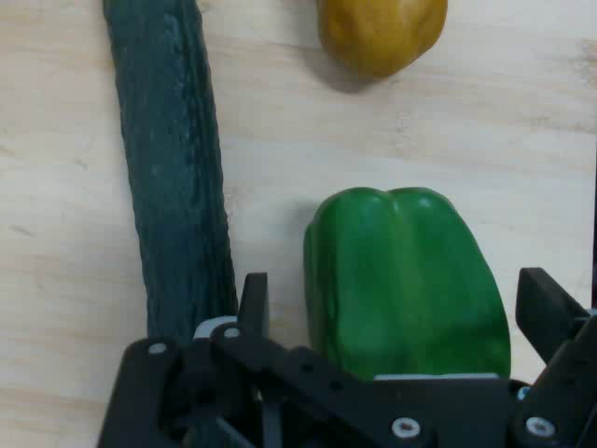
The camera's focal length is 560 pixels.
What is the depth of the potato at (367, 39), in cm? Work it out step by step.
Physical size: about 4.8 cm
Edge pixels: (321, 39), (437, 39)
Apparent size = 437 - 321 = 116 px
Distance from the camera = focal length * physical size / apparent size = 560 * 4.8 / 116 = 23.2 cm
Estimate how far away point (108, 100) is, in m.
0.260
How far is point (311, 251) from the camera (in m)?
0.210
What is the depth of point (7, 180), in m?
0.251
